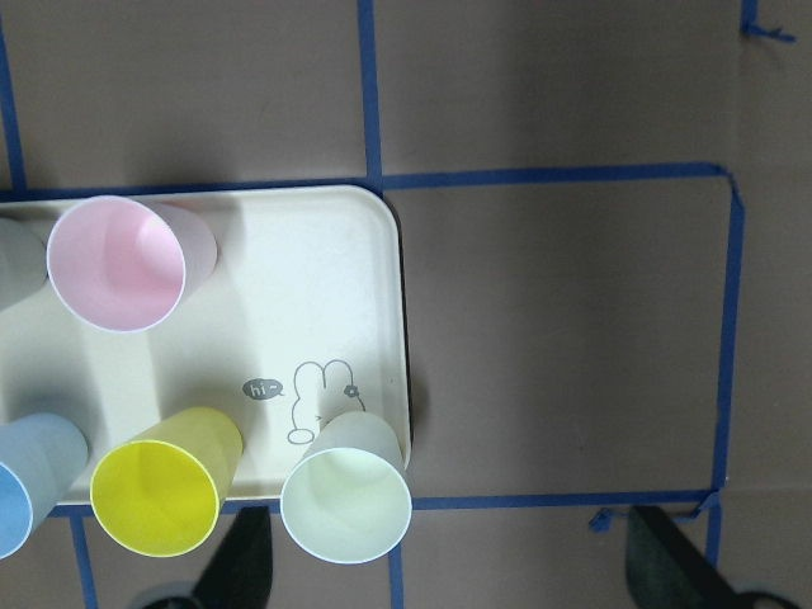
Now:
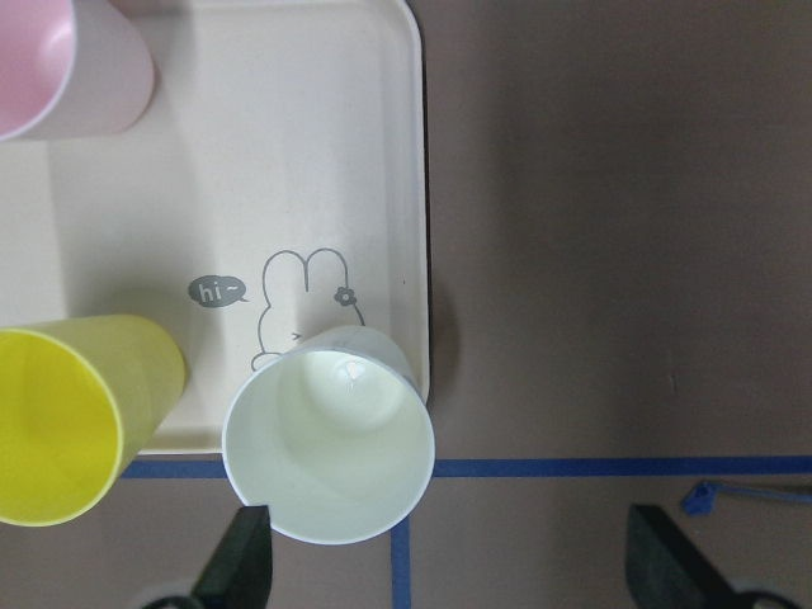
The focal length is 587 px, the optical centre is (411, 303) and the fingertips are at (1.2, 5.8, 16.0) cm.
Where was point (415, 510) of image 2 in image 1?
[402, 540]
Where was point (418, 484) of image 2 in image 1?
[402, 524]
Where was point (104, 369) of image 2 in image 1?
[202, 458]
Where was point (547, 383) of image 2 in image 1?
[491, 446]
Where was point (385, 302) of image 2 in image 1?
[378, 394]
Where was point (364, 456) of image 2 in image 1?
[369, 499]
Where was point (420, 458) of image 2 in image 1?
[403, 506]
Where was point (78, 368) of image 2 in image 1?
[186, 459]
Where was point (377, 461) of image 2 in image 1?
[377, 503]
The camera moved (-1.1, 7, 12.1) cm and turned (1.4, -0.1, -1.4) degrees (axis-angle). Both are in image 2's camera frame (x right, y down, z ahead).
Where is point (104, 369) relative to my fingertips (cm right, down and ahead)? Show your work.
Same point in image 1: (202, 458)
Lens distortion: small
With the camera's turn undone = (202, 458) rotated by (-1.4, 0.1, 1.4) degrees = (198, 468)
Disparity in y = 468 - 369 = 99 px
Pixels from centre = 468 - 303 = 165 px
Depth = (focal length × move down - pixels from centre × move ahead) / disparity = (587 × 7 - 165 × 12.1) / 99 = (4109 - 1996.5) / 99 = 2112.5 / 99 = 21.3 cm
Right of the camera = (x - centre x) × depth / focal length = (104 - 411) × 21.3 / 587 = -11.1 cm
Down from the camera = (y - centre y) × depth / focal length = (369 - 303) × 21.3 / 587 = 2.4 cm
From the fingertips = (right, down, depth) - fingertips = (-11.1, 2.4, 21.3) - (1.2, 5.8, 16.0) = (-12.3, -3.4, 5.3) cm
If I closed now, would that point be between the fingertips? no
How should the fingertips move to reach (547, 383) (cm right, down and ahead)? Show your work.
Same point in image 1: (491, 446)
Lens distortion: small
With the camera's turn undone = (491, 446) rotated by (-1.4, 0.1, 1.4) degrees = (489, 463)
Disparity in y = 463 - 383 = 80 px
Pixels from centre = 463 - 303 = 160 px
Depth = (focal length × move down - pixels from centre × move ahead) / disparity = (587 × 7 - 160 × 12.1) / 80 = (4109 - 1936) / 80 = 2173 / 80 = 27.2 cm
Right of the camera = (x - centre x) × depth / focal length = (547 - 411) × 27.2 / 587 = 6.3 cm
Down from the camera = (y - centre y) × depth / focal length = (383 - 303) × 27.2 / 587 = 3.7 cm
From the fingertips = (right, down, depth) - fingertips = (6.3, 3.7, 27.2) - (1.2, 5.8, 16.0) = (5.1, -2.1, 11.2) cm
If I closed now, would that point be between the fingertips? no
